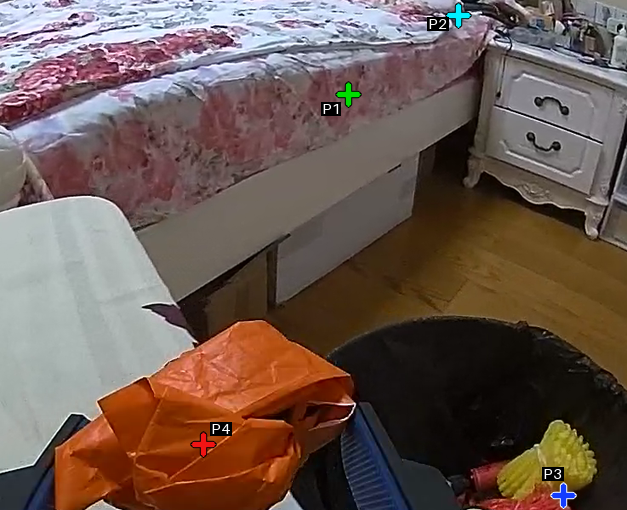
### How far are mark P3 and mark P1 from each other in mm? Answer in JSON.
{"result_mm": 893}

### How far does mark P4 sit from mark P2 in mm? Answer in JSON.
{"result_mm": 1704}

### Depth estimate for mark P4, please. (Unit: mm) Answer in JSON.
{"result_mm": 84}

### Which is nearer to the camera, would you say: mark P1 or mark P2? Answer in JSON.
{"result": "mark P1"}

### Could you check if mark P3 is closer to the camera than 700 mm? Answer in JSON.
{"result": true}

